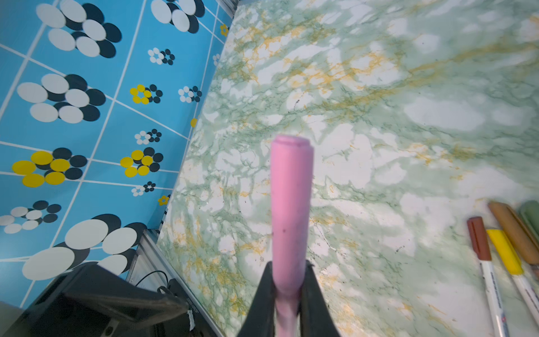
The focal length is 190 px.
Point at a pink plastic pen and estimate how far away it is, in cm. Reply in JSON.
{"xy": [292, 152], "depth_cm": 4.9}
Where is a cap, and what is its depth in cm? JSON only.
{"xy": [476, 227], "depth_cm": 20.6}
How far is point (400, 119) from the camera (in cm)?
27.5
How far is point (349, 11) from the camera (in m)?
0.356
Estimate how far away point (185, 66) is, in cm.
56.1
